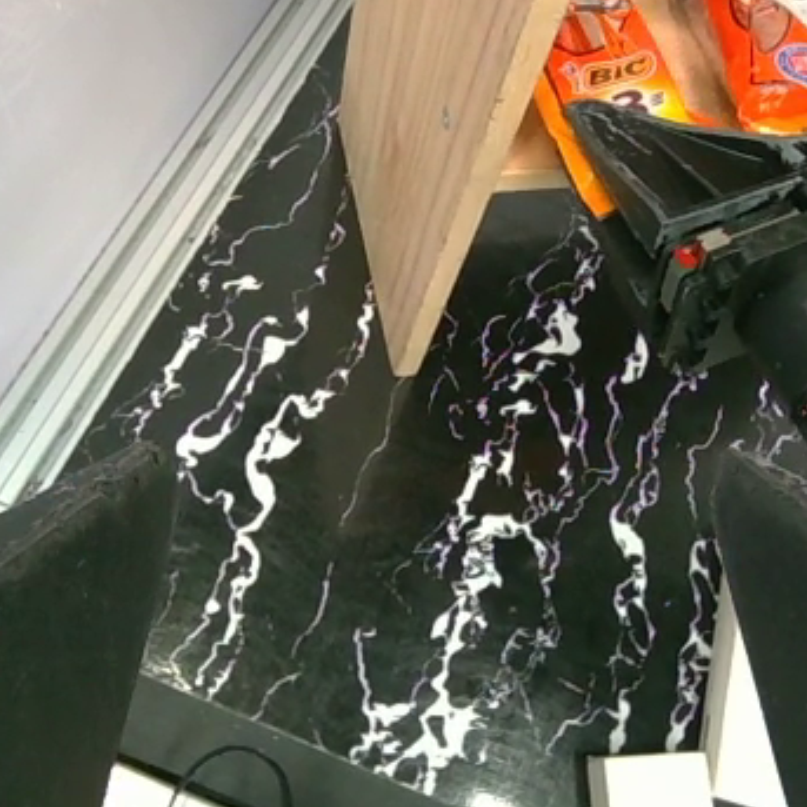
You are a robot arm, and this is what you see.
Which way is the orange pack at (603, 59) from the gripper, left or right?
Going by the photo, right.
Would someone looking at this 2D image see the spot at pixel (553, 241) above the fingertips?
Yes.
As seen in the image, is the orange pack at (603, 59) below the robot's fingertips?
No.
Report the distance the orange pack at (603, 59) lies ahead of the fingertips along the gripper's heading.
25.8cm or so.
